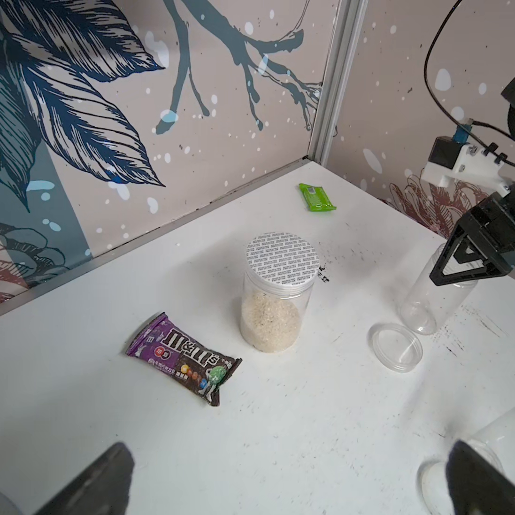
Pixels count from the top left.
Sanity check: how long is the slim jar seen at (281, 272) really?
(1) 22 inches (2) 11 inches (3) 44 inches (4) 6 inches

(4) 6 inches

Width of the slim jar seen at (281, 272) greater than 4 inches?
(1) Yes (2) No

(2) No

Depth of the slim jar seen at (281, 272) from the viewer?
(1) 25 inches (2) 13 inches

(2) 13 inches

How distant is the green packet seen at (315, 196) from the slim jar seen at (281, 272)?
(1) 14 inches (2) 7 inches

(1) 14 inches

